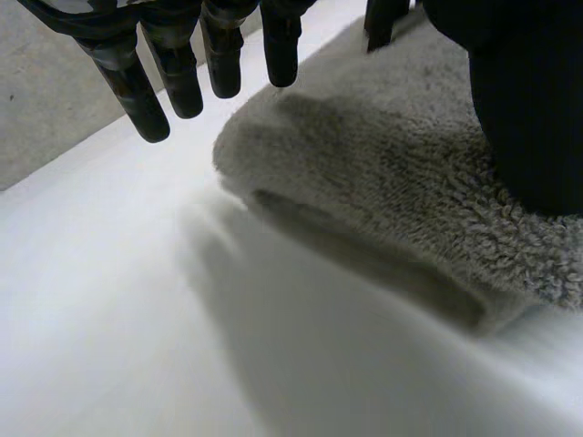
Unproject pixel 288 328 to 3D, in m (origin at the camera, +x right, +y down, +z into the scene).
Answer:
(-0.002, 0.047, 0.156)

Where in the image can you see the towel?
(410, 182)

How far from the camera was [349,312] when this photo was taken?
0.502 ft

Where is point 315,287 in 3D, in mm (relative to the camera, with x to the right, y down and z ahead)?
(11, 31, 167)

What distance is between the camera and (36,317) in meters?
0.227

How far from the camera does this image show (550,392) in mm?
114

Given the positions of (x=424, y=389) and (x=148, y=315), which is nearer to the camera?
(x=424, y=389)

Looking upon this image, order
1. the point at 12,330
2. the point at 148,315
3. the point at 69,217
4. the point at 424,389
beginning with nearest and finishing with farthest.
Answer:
the point at 424,389 → the point at 148,315 → the point at 12,330 → the point at 69,217

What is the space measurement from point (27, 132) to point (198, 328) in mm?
556

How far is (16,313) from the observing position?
0.790ft

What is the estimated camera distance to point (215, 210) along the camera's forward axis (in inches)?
9.38

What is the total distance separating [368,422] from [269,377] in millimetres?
42

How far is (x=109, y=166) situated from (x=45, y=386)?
0.284 m

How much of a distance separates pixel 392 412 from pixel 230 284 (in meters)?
0.097

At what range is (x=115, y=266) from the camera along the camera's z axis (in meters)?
0.236

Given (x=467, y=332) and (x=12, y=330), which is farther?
(x=12, y=330)

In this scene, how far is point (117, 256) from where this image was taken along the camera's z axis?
0.244 metres

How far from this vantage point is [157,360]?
0.538ft
